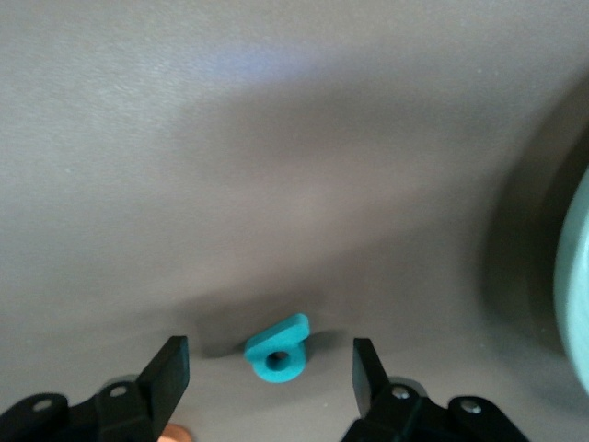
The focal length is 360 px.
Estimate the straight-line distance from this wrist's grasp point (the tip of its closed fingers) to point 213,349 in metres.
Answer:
0.028

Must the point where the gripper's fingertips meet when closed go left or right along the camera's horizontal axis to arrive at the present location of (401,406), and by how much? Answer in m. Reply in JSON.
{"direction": "right", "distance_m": 0.042}

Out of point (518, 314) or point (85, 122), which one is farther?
point (518, 314)

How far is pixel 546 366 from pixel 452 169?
4.36 inches

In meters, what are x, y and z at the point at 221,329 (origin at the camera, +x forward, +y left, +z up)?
(0.161, 0.034, -0.048)

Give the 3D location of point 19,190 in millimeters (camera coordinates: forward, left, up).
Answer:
(140, 110, 13)

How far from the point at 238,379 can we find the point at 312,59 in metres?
0.145

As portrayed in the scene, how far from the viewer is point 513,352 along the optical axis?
0.547 ft

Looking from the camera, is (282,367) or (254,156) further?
(282,367)

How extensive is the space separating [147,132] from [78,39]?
38 millimetres

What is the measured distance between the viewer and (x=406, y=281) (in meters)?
0.155

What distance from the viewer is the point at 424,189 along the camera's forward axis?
0.142 metres

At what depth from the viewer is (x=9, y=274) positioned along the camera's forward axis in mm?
151

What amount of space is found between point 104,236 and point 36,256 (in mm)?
32

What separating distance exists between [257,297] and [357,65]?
0.334 feet

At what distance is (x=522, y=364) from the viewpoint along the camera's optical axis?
169 mm

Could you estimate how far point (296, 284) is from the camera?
0.508ft

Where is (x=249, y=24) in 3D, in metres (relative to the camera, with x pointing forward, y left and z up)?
(0.123, 0.016, 0.069)

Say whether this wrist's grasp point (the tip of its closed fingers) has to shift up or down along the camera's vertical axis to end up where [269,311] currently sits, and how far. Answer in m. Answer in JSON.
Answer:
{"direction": "up", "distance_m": 0.020}

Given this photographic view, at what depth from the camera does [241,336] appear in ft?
0.533

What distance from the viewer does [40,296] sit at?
15.4cm

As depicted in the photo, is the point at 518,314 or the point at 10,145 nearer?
the point at 10,145

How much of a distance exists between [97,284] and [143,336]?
31mm

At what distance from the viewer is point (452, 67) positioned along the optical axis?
0.422 ft

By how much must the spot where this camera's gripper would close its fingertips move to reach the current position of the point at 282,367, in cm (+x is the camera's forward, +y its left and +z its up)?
(-0.2, -0.4, -0.6)
